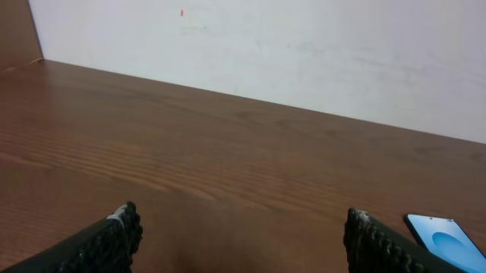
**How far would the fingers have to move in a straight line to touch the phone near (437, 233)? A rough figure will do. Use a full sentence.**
Right now, the phone near (437, 233) is 0.35 m from the gripper tips.

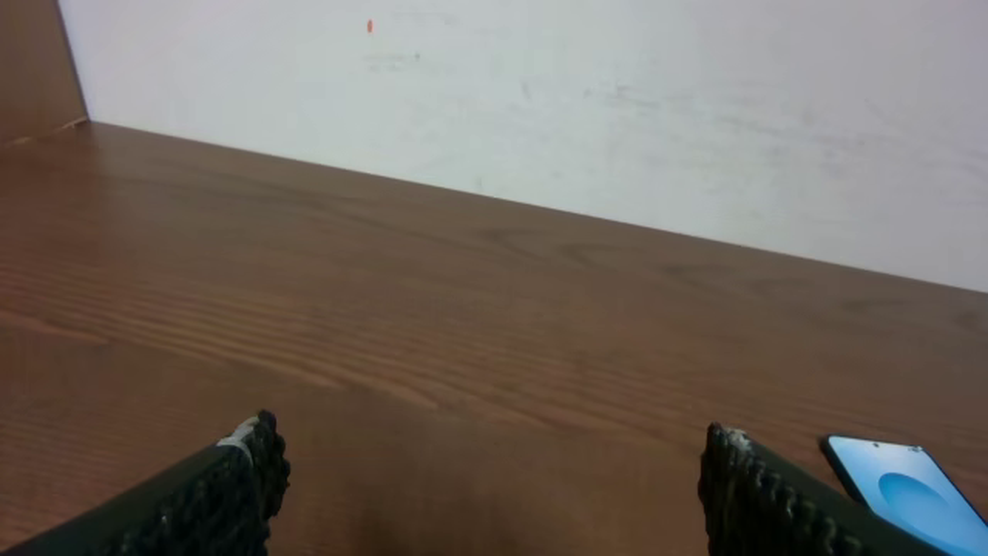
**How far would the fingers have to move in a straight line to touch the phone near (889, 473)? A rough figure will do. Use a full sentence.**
Right now, the phone near (889, 473) is 0.35 m from the gripper tips.

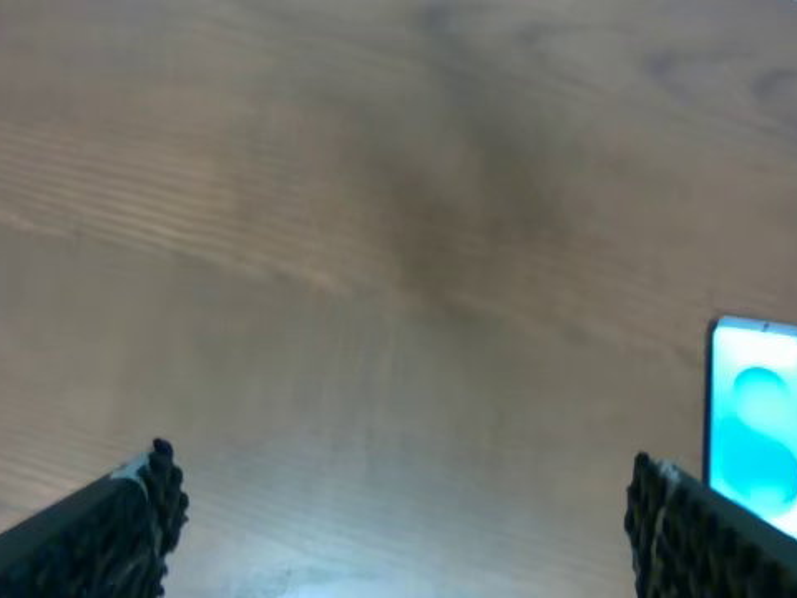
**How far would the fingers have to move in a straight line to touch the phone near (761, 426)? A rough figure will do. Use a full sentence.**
Right now, the phone near (761, 426) is 0.38 m from the gripper tips.

